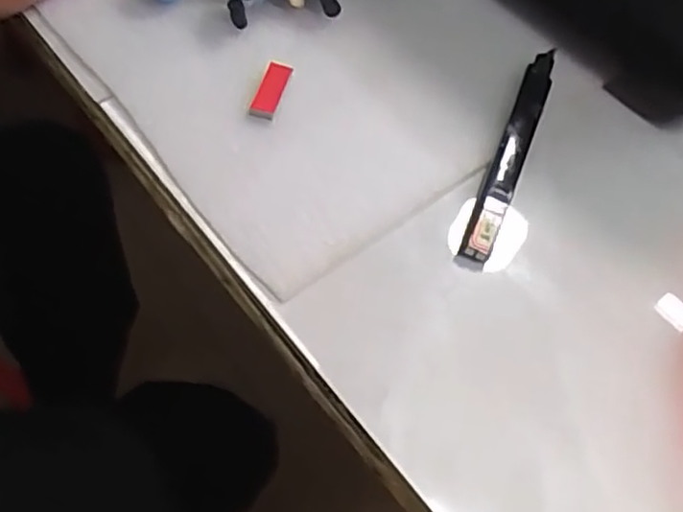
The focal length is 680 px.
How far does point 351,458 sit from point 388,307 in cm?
56.7

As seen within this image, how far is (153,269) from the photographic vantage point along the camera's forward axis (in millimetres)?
987

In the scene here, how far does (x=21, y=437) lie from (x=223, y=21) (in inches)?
11.24

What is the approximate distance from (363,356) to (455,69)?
17.6cm

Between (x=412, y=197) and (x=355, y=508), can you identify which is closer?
(x=412, y=197)

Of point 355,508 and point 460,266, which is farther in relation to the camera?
point 355,508

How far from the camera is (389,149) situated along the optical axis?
344 millimetres

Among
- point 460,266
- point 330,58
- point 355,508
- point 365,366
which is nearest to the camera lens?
point 365,366

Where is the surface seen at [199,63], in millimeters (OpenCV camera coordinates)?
(-76, -103, 359)

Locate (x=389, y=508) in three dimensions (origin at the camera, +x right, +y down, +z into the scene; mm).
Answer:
(58, 303, 818)

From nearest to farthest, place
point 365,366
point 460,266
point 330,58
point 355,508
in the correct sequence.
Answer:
1. point 365,366
2. point 460,266
3. point 330,58
4. point 355,508

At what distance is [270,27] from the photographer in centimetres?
37.9

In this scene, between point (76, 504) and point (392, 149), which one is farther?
point (76, 504)

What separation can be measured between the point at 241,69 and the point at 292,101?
3.3cm

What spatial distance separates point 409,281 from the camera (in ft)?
1.025

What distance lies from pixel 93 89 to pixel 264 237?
0.128 metres

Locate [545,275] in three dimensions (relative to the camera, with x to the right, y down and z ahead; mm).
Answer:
(94, 9, 321)

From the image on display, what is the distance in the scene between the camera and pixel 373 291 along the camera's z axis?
30.7 centimetres

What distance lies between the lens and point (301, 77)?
1.188 feet

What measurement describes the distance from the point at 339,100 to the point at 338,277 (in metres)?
0.105

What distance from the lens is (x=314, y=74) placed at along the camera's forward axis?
0.365 meters

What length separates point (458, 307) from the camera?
31.0 centimetres

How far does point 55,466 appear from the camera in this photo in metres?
0.410
